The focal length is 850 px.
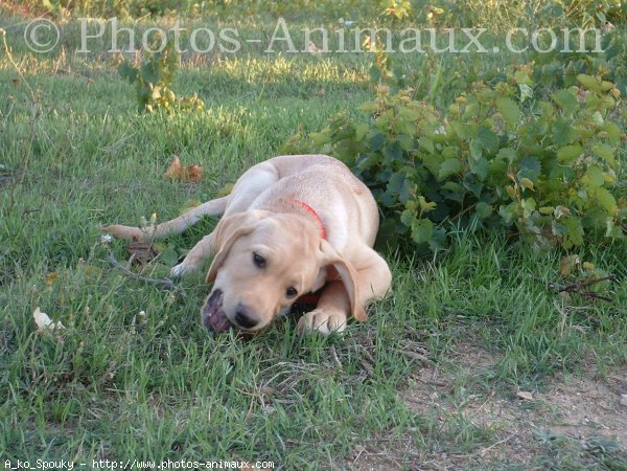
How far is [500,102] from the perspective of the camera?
13.6 ft

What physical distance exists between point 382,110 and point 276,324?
4.56 ft

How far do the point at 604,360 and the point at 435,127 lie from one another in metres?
1.50

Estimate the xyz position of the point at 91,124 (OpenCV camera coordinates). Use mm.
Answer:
(-1453, -728, 5586)

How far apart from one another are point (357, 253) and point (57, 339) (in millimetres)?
1429

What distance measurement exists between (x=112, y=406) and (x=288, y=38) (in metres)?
6.09

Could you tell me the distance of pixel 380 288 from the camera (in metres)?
3.75

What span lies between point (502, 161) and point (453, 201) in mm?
371

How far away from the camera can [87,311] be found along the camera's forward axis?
3.12 metres

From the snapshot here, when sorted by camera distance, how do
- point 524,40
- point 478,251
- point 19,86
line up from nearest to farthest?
point 478,251 → point 19,86 → point 524,40

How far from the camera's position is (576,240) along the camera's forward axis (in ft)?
13.6

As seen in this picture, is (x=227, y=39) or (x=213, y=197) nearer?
(x=213, y=197)

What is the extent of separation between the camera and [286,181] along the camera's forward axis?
4.16m

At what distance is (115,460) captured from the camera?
261 cm

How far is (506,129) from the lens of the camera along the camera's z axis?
434 centimetres

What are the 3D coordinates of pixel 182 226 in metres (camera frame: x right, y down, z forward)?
(-0.67, -0.05, 4.38)

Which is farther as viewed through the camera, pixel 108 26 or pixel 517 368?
pixel 108 26

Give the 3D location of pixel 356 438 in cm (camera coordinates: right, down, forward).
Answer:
(14, 68, 285)

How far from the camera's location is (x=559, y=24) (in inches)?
276

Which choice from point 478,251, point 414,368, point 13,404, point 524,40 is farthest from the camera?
point 524,40

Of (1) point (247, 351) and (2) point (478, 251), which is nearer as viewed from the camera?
(1) point (247, 351)

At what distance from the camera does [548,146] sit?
4234 millimetres

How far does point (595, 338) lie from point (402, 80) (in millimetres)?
2719
